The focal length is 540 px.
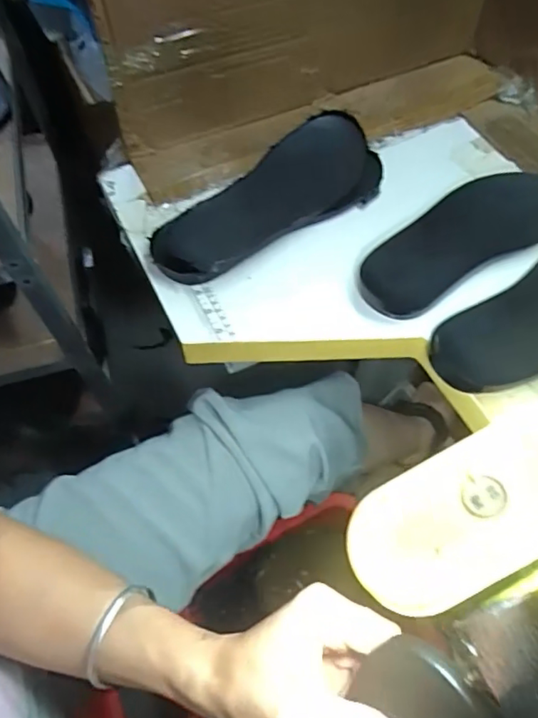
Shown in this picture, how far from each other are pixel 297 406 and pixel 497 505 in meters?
0.429

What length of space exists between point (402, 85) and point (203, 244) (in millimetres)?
368

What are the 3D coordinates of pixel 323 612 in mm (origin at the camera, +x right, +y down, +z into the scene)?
(30, 135, 292)

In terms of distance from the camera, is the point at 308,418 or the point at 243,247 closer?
the point at 243,247

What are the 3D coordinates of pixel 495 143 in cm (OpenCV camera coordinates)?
(27.2, -25.8, 62.2)

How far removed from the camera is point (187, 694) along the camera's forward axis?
0.303m

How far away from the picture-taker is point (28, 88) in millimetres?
1044

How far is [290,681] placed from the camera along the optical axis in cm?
27.5

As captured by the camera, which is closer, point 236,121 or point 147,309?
point 236,121

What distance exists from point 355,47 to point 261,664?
0.638 m

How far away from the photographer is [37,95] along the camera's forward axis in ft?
3.440

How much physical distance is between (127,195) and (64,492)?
318mm

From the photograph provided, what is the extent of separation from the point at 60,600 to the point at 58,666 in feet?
0.140

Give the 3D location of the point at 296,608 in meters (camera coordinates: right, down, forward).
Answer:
(0.015, 0.135, 0.296)

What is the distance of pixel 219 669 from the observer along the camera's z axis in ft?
0.978

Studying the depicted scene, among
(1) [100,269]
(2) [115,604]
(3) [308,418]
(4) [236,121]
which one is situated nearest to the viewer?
(2) [115,604]

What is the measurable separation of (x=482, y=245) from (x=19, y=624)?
0.501 m

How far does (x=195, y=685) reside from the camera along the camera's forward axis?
301 mm

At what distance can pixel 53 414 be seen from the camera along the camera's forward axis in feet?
3.288

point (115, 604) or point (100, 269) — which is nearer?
point (115, 604)

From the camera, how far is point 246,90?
0.613 meters

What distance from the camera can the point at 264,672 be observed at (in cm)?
28.0

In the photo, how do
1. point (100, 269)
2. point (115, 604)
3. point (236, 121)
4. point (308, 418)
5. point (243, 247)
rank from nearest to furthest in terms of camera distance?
point (115, 604) → point (243, 247) → point (308, 418) → point (236, 121) → point (100, 269)
